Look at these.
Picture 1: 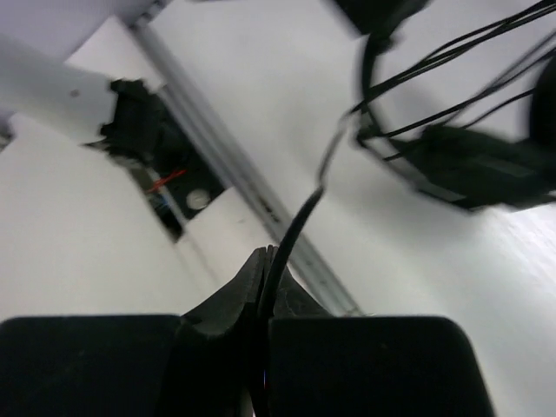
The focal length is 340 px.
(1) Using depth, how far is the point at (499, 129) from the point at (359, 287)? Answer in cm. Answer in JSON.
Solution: {"estimate_cm": 22.9}
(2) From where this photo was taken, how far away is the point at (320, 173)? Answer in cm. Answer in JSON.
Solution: {"estimate_cm": 42.2}
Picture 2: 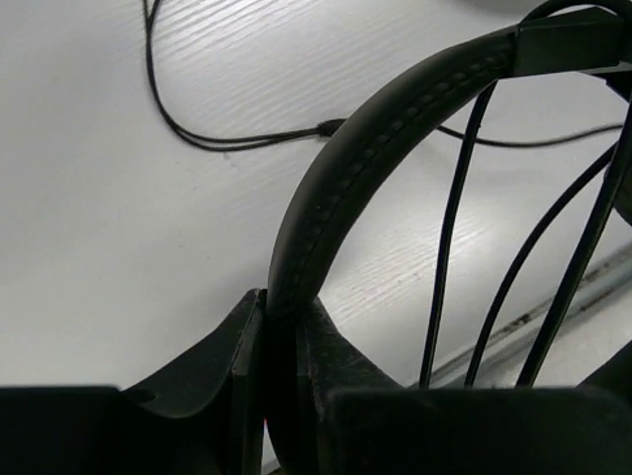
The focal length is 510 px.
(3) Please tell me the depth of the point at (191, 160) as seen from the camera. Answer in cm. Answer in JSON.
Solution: {"estimate_cm": 30.2}
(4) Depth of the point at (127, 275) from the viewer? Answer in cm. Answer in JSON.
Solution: {"estimate_cm": 30.0}
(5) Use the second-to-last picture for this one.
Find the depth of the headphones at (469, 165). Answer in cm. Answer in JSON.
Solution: {"estimate_cm": 22.4}
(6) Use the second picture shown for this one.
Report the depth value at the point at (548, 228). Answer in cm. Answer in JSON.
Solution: {"estimate_cm": 36.3}
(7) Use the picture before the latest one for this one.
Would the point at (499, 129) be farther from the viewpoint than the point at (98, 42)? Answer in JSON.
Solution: {"estimate": false}
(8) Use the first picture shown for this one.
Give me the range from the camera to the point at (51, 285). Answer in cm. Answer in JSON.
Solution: {"estimate_cm": 53.1}
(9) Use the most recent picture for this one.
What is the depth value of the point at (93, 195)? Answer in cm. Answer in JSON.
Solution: {"estimate_cm": 29.0}
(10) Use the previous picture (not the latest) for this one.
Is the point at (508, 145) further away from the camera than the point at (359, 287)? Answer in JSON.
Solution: {"estimate": false}
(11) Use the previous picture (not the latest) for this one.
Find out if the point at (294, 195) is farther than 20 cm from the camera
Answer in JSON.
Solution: {"estimate": true}
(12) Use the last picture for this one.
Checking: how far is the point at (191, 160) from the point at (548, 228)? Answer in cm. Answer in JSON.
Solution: {"estimate_cm": 24.9}
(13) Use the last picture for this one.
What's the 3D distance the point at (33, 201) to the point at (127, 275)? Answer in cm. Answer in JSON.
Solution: {"estimate_cm": 6.7}
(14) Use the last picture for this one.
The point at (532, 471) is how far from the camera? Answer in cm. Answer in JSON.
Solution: {"estimate_cm": 3.1}
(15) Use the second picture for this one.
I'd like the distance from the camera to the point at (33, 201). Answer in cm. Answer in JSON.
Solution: {"estimate_cm": 28.3}
